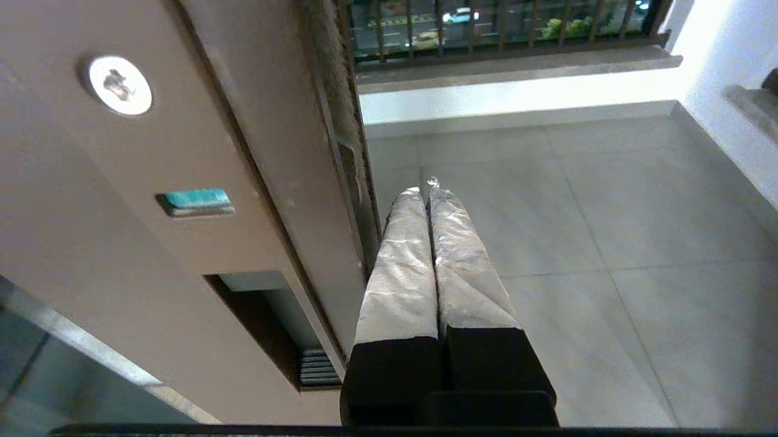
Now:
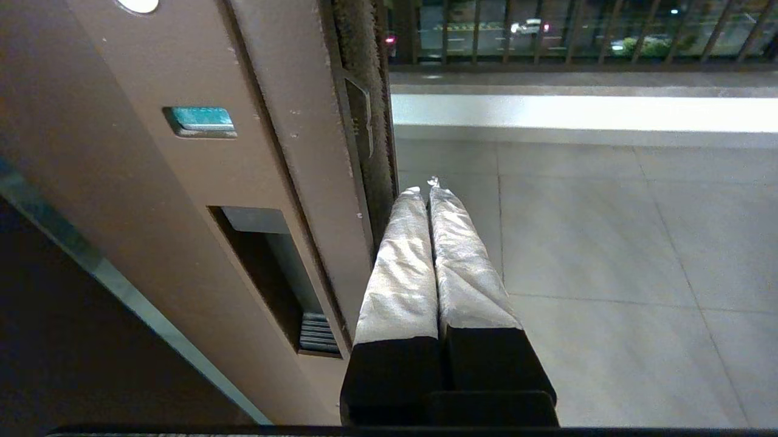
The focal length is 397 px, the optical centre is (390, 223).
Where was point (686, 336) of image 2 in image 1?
[598, 298]
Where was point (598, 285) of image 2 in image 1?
[518, 262]
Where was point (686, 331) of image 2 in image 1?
[597, 293]
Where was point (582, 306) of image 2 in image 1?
[505, 283]
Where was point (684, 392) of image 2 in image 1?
[598, 350]
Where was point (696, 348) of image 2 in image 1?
[606, 307]
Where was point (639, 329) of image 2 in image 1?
[556, 297]
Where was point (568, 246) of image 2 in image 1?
[488, 228]
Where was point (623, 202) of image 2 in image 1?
[537, 180]
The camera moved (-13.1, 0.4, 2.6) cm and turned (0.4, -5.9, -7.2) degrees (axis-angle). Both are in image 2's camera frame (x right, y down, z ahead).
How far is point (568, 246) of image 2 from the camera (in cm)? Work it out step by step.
In image 1: (488, 228)
Lens distortion: small
Without the rotation = (488, 228) rotated by (-0.4, 5.9, 7.2) degrees = (531, 246)
Disparity in x = 531 - 568 = -37 px
Pixels from centre = 531 - 390 = 141 px
Depth = (focal length * move right - pixels from centre * move ahead) / disparity = (397 * (-13.1) - 141 * 2.6) / (-37) = (-5200.7 - 366.6) / (-37) = -5567.3 / (-37) = 150.5 cm
